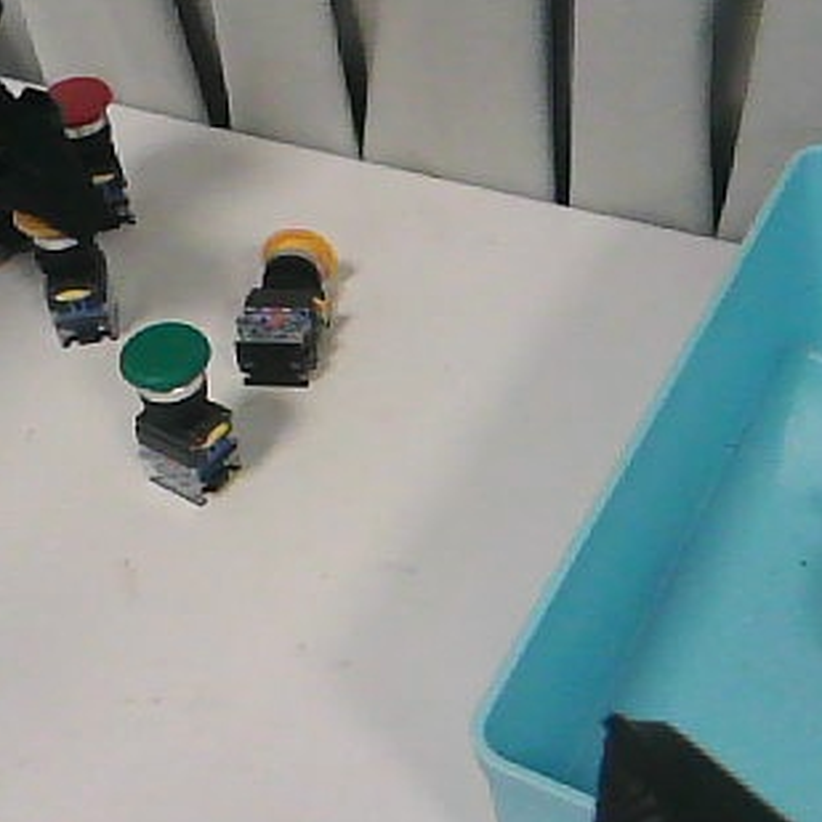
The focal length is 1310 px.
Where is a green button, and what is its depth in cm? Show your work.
Location: (168, 355)
Opposite edges: (121, 357), (208, 357)
Apparent size = 208 - 121 = 87 px
Actual size ≈ 3.7 cm
Distance from the camera = focal length × actual size / apparent size = 1310 × 3.7 / 87 = 55.7 cm
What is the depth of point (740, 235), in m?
0.65
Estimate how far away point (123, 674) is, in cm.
52.7
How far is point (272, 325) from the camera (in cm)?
61.1
